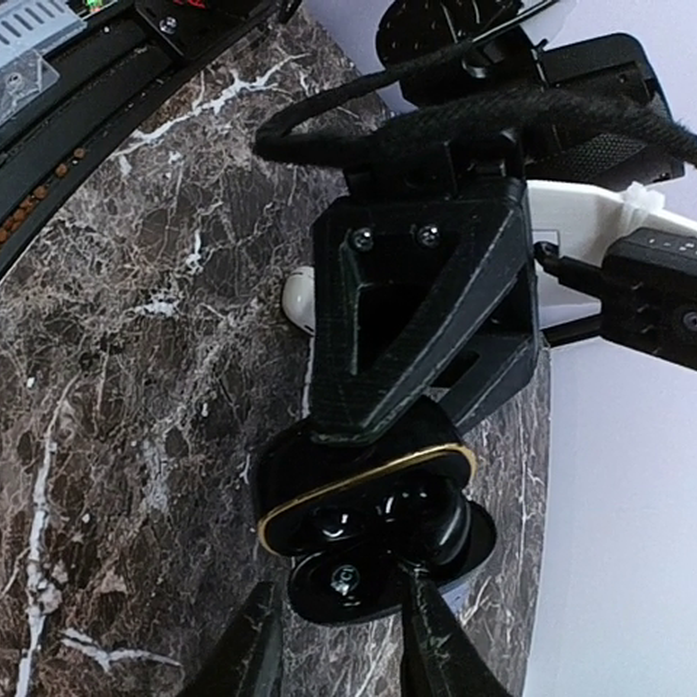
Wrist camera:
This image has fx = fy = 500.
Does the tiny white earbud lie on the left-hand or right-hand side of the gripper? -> left
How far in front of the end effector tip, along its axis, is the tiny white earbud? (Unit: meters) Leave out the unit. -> 0.267
